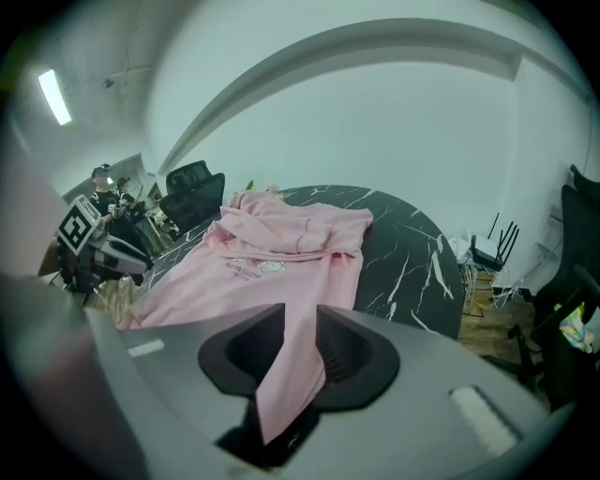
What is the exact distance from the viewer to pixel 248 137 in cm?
92.8

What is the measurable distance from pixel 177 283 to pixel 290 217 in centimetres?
28.3

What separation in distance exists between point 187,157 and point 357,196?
2.266 meters

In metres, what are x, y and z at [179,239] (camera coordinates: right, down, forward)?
(-0.486, 0.013, 0.447)

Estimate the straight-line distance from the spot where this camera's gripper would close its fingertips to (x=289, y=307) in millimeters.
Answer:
58

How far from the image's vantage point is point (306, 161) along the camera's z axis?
0.851m

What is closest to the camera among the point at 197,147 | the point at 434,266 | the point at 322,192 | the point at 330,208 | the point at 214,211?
the point at 434,266

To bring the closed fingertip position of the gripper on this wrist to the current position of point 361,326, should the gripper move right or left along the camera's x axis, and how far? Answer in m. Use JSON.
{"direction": "right", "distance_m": 0.039}

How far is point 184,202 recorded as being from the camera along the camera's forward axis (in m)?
0.782

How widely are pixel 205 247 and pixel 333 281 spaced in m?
0.315

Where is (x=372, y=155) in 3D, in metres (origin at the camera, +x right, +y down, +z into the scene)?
(0.370, -0.437, 0.657)

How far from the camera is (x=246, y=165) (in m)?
1.091

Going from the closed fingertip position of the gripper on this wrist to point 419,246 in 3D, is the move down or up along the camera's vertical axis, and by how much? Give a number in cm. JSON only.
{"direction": "up", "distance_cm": 3.5}

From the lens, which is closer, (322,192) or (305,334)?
(305,334)

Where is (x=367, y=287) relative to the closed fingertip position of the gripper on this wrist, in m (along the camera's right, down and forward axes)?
(0.092, 0.015, 0.066)

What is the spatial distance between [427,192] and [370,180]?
0.329m

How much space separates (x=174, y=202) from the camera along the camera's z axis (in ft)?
2.381

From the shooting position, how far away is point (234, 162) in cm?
113.4

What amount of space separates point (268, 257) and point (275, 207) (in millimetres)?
178

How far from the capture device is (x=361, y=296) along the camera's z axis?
16.3 cm

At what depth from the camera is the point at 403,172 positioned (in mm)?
630

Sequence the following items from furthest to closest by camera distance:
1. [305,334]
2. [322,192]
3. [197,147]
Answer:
[197,147]
[322,192]
[305,334]

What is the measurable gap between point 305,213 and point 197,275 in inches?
10.99

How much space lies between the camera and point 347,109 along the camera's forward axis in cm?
57.6

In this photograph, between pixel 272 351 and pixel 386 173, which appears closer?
pixel 272 351

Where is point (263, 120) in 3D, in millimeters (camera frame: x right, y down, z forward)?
(-279, -808, 803)

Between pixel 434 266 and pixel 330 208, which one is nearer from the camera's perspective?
pixel 434 266
